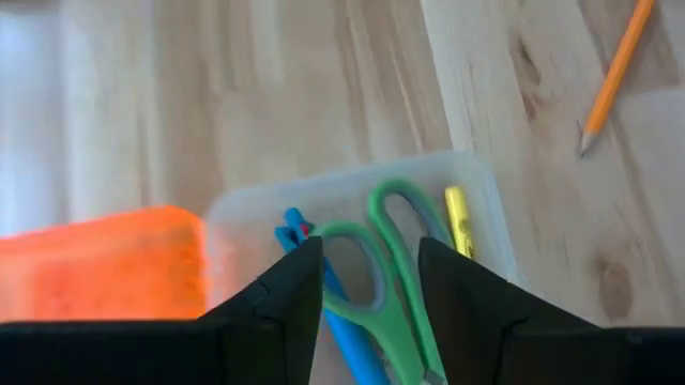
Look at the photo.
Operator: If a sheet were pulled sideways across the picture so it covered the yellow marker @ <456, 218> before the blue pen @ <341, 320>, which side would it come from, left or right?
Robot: right
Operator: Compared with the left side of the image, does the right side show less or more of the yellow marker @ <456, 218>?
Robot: more
